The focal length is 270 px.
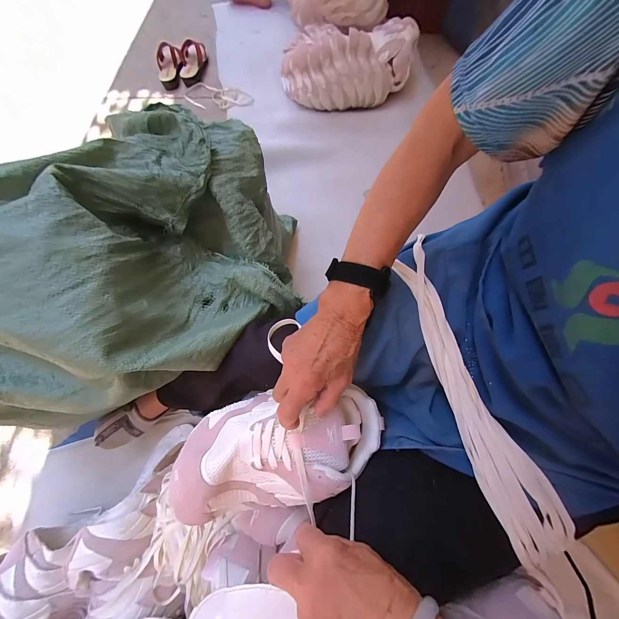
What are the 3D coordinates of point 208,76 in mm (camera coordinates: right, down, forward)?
(-416, -966, 1135)

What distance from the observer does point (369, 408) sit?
0.343 m

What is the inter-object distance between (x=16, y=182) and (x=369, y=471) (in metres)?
0.572

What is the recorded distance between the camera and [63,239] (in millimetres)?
310

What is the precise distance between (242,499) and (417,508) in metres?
0.196

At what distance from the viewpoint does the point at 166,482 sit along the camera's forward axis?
499mm

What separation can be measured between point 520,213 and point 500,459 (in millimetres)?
246

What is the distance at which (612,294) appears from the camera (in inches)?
7.14

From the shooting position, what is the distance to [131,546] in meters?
0.460

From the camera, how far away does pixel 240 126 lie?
1.662ft

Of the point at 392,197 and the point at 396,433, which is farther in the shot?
the point at 396,433

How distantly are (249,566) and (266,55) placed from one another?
1728mm

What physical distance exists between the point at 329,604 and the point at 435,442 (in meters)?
0.191

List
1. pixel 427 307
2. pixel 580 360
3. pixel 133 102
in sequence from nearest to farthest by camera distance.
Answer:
pixel 580 360, pixel 427 307, pixel 133 102

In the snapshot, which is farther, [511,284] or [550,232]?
[511,284]

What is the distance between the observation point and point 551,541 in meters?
0.272

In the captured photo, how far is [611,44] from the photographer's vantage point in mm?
160

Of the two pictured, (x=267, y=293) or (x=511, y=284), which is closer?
(x=511, y=284)

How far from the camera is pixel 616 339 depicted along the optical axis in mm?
189

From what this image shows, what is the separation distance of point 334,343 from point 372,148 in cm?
96.5

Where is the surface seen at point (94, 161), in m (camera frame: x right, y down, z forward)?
(-0.318, -0.219, 0.407)

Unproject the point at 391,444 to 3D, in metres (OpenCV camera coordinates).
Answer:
(0.101, 0.168, 0.340)

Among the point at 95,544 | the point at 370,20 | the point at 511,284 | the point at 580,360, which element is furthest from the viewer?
the point at 370,20
